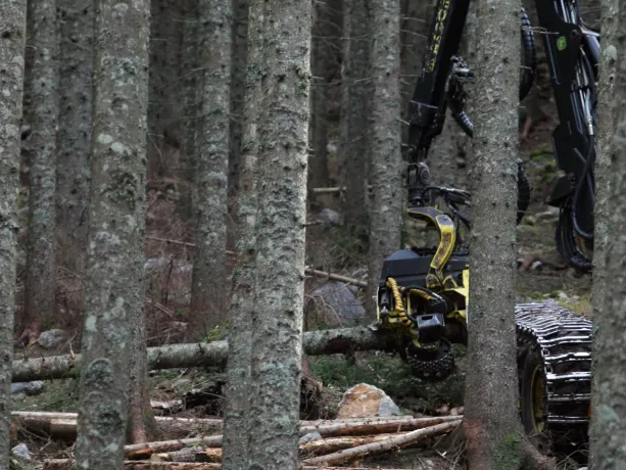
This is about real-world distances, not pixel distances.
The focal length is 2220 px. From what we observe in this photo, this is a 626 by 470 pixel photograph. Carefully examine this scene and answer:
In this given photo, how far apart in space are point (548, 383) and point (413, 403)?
16.2ft

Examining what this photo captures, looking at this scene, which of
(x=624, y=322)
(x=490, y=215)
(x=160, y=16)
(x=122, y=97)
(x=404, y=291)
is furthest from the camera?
(x=160, y=16)

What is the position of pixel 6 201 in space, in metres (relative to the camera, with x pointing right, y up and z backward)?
(-1.75, 0.19, -12.69)

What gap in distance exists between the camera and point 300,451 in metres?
17.3

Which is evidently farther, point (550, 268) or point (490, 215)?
point (550, 268)

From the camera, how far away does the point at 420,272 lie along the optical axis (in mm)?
22638

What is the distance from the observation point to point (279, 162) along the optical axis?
1212 cm

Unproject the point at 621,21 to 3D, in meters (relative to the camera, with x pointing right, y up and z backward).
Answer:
(1.37, 0.95, -9.84)

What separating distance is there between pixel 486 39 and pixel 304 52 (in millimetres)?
5175

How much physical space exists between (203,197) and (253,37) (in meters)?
13.2

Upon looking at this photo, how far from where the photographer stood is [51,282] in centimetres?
2961

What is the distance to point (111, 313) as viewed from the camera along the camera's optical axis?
11.5 metres

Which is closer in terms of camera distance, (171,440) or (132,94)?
(132,94)

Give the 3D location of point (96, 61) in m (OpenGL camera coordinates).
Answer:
(-1.19, 0.95, -12.18)

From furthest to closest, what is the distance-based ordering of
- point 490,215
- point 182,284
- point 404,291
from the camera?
point 182,284 → point 404,291 → point 490,215

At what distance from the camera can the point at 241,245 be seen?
1418cm

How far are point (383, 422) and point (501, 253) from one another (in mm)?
2220

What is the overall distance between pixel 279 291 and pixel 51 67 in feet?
60.4

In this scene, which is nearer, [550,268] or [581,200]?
[581,200]

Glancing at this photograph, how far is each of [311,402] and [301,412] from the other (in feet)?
0.50

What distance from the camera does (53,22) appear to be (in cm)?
2949

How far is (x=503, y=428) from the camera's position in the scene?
684 inches

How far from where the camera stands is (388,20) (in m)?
29.5
